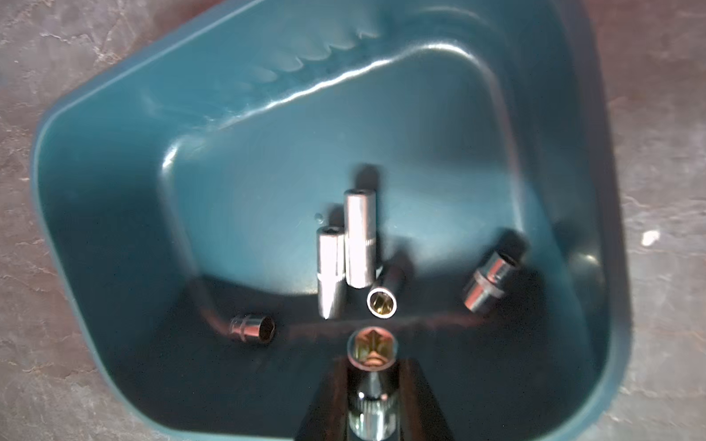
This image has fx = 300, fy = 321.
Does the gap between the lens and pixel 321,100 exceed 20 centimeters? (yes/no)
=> No.
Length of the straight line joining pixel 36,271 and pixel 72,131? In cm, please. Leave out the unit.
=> 24.1
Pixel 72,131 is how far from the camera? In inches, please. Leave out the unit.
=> 6.0
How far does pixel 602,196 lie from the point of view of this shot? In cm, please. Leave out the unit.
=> 7.4
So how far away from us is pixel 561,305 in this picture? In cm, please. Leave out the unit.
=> 11.4
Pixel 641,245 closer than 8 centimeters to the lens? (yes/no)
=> No.
